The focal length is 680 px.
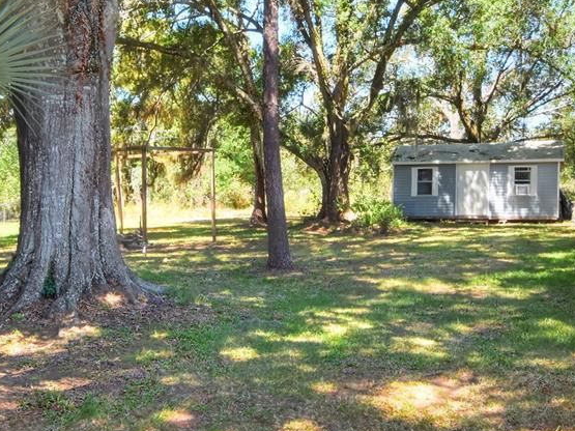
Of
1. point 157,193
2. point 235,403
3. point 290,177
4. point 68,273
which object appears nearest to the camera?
point 235,403

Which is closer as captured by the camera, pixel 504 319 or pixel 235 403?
pixel 235 403

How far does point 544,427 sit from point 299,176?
3106 cm

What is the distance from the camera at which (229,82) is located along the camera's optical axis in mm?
16638

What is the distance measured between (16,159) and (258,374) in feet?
88.2

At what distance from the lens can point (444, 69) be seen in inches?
705

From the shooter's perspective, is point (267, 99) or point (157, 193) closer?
point (267, 99)

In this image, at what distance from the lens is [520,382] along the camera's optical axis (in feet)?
15.0

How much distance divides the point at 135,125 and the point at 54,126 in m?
12.4

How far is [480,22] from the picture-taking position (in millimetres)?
16736

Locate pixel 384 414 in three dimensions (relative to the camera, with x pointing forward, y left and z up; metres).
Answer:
(3.95, -0.55, -1.15)

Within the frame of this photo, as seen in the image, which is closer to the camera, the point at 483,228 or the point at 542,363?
the point at 542,363

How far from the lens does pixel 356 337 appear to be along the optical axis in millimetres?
5904

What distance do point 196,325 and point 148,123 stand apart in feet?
44.3

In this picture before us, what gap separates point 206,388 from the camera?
440 cm

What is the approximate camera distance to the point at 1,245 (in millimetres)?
15512

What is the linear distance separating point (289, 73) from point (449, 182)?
26.4 feet

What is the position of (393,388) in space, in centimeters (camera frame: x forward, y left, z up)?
(447, -68, -112)

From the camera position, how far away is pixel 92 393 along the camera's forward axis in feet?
14.0

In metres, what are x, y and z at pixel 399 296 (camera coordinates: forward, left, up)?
(7.99, -1.28, -0.94)

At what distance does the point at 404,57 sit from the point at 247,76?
4.75m

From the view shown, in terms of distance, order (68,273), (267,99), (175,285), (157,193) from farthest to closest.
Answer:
1. (157,193)
2. (267,99)
3. (175,285)
4. (68,273)

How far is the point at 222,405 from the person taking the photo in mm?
4061
